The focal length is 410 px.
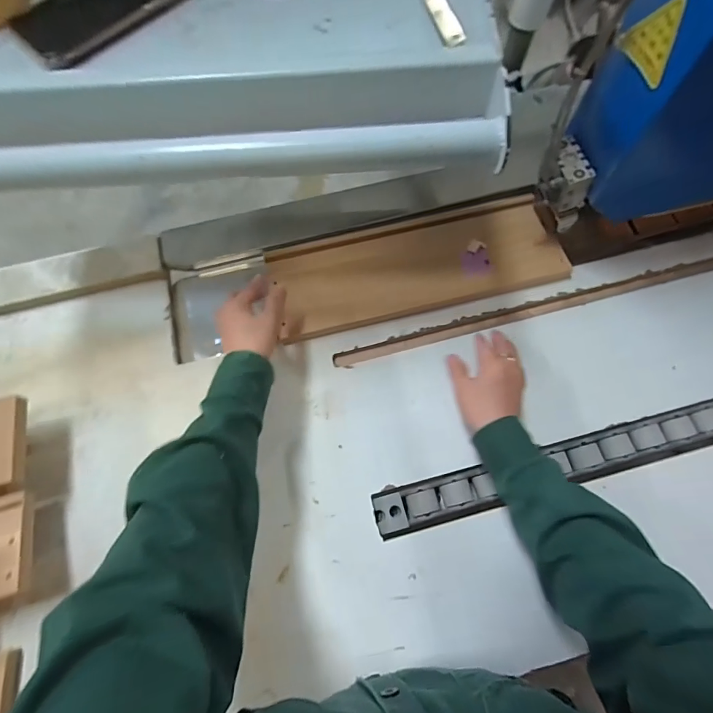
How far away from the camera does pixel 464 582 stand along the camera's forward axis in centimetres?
45.3

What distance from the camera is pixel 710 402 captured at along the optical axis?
0.515 metres

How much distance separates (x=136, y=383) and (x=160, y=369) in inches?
1.37

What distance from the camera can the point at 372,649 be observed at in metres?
0.426

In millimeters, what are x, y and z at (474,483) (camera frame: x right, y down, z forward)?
(142, 153, 495)

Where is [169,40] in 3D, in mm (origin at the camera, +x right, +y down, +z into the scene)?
(-163, -276, 363)

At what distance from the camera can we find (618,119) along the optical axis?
42.4 centimetres

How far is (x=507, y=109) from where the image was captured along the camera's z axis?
1.035 ft

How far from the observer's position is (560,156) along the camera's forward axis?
488 mm

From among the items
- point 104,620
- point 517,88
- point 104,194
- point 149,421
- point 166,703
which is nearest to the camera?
point 166,703

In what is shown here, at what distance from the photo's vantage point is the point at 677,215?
59.9cm

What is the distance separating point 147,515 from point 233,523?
6.8 cm

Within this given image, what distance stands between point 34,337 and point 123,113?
1.090 feet

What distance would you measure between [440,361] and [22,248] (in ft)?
6.107

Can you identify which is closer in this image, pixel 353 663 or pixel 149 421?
pixel 353 663

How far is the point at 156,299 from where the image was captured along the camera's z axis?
22.46 inches

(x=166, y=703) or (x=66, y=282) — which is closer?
(x=166, y=703)

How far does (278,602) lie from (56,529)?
27.3 centimetres

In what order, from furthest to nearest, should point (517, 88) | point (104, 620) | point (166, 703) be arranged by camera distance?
point (517, 88) > point (104, 620) > point (166, 703)

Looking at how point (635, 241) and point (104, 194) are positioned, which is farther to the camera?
point (104, 194)

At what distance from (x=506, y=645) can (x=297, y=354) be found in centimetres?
40.1

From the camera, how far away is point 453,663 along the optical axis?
0.427 meters

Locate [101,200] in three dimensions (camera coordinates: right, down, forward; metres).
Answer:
(-1.060, -0.650, 1.724)
